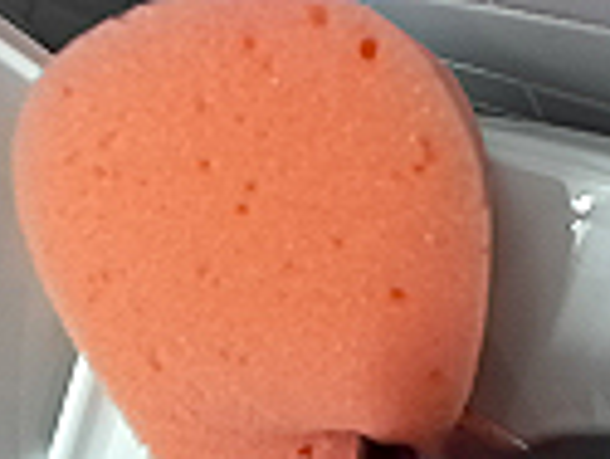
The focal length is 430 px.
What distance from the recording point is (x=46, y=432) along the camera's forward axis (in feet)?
0.777

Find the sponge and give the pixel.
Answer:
(256,231)

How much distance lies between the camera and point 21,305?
0.215m

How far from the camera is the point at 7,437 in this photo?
0.752ft

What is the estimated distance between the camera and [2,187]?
7.74 inches
